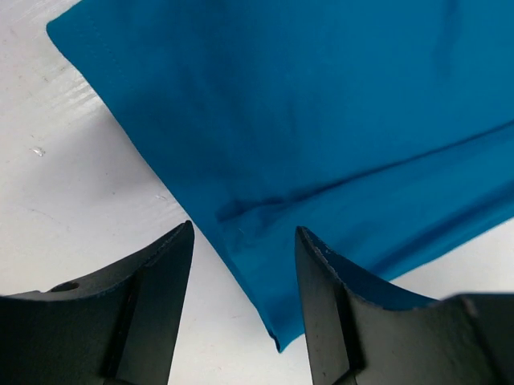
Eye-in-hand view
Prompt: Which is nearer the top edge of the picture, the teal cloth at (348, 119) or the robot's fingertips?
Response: The teal cloth at (348, 119).

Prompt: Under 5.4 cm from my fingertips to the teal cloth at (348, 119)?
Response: No.

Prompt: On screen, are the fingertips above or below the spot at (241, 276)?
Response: Above.

